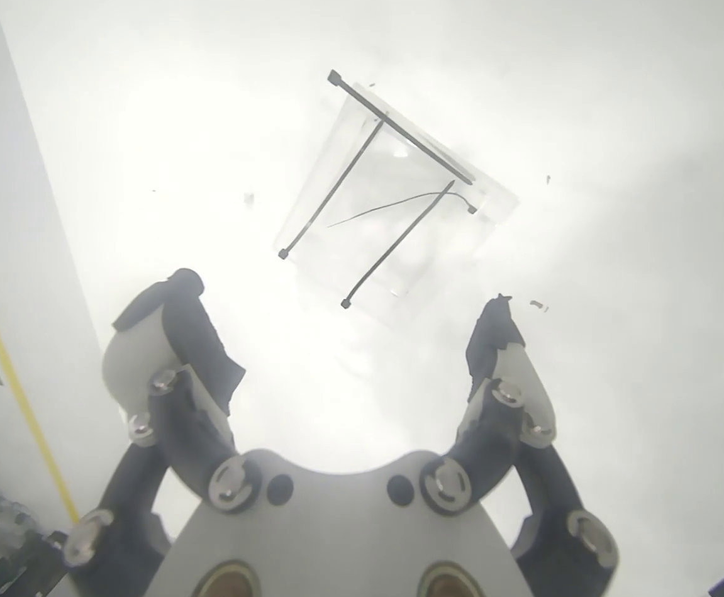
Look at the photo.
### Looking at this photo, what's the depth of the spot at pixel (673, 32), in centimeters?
Around 13.2 cm.

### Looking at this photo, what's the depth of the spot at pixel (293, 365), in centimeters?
Around 24.7 cm.

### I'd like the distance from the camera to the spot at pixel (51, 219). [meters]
Around 1.070 m.

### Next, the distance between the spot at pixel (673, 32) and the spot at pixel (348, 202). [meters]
Around 0.168 m.

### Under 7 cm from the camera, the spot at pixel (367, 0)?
No.

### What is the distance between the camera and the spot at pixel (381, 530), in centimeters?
Around 5.5 cm.

